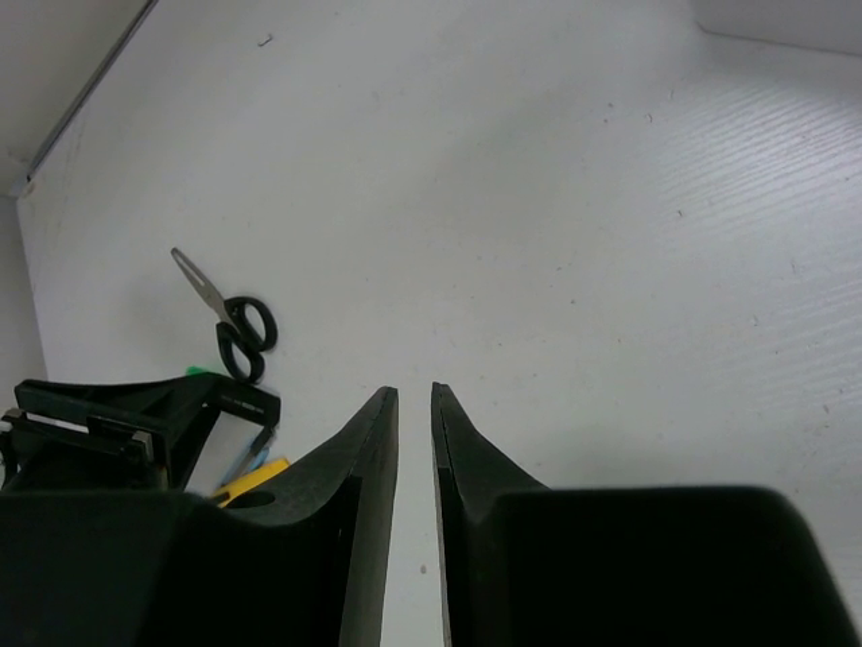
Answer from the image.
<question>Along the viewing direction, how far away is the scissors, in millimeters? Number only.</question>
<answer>402</answer>
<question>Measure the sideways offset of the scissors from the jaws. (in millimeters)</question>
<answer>left: 144</answer>
